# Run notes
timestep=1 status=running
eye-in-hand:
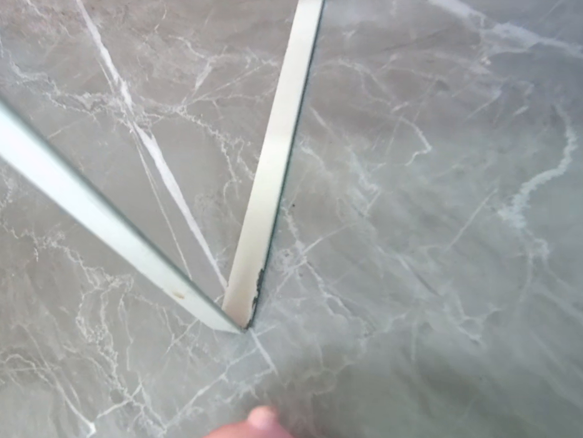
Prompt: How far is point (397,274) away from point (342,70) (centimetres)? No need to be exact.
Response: 9

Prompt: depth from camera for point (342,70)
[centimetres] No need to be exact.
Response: 18

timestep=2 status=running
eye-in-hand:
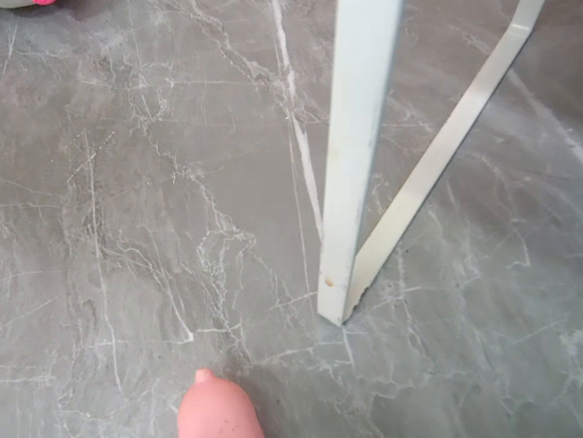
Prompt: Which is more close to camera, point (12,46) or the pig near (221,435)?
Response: pig near (221,435)

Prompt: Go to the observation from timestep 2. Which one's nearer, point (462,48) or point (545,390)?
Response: point (545,390)

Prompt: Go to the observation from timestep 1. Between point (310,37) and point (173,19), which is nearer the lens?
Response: point (310,37)

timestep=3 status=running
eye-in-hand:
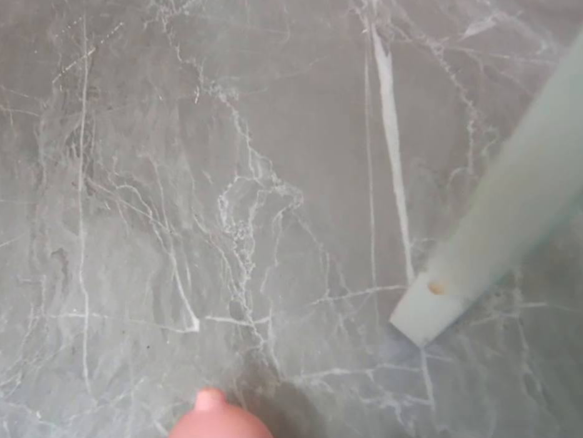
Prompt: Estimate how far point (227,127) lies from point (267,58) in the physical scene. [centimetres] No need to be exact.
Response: 3

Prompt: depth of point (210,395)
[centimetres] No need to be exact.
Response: 10

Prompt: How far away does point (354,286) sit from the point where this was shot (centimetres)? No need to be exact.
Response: 13

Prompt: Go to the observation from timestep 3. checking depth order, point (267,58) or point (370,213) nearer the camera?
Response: point (370,213)

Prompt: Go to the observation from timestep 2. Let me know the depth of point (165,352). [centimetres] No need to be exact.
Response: 18

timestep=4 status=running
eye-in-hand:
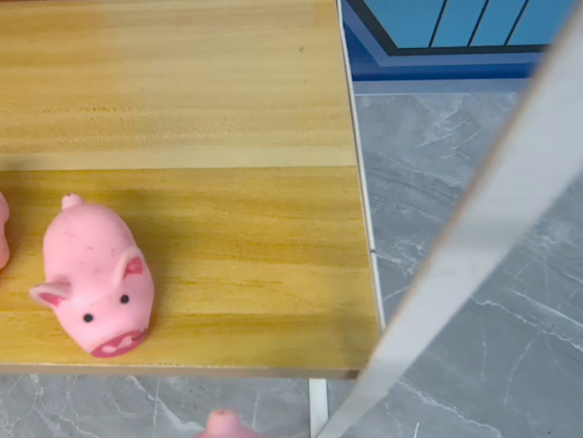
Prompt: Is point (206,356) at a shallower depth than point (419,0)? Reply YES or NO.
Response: YES

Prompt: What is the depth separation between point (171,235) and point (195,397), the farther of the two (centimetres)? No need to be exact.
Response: 12

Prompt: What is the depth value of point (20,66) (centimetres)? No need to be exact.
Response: 20

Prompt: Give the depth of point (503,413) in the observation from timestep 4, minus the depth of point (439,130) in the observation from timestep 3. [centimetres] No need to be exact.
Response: 13

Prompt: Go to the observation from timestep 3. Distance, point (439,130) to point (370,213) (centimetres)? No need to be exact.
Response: 4

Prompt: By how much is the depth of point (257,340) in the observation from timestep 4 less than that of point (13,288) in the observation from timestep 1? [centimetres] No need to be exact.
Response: 4

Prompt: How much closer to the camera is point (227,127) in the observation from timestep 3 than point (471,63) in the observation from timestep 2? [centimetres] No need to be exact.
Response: 10

